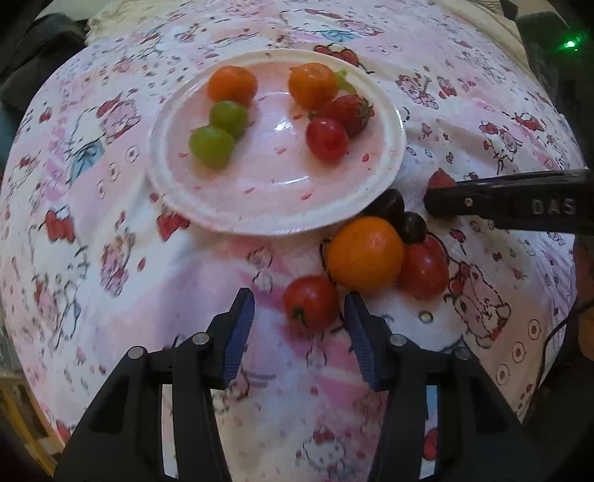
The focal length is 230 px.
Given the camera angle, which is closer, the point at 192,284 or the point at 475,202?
the point at 475,202

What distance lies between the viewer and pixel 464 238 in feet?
0.443

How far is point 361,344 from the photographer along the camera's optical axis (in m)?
0.084

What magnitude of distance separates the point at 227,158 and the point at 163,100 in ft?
0.363

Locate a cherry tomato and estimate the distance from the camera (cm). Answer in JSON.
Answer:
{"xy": [311, 302], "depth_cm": 11.0}

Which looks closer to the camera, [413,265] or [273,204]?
[413,265]

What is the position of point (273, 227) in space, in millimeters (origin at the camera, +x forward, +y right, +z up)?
(118, -13, 5)

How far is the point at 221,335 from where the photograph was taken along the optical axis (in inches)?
3.08

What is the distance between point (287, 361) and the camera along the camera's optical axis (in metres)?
0.115

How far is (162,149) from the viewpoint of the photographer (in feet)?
0.458

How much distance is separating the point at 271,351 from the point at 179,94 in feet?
0.704

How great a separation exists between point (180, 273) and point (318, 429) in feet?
0.388

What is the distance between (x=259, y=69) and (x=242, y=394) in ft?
0.871

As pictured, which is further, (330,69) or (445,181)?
(330,69)

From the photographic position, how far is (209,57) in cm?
18.1

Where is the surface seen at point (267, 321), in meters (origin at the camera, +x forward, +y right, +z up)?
(0.124, -0.018, -0.048)

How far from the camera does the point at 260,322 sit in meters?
0.123

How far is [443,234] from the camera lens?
0.457 ft
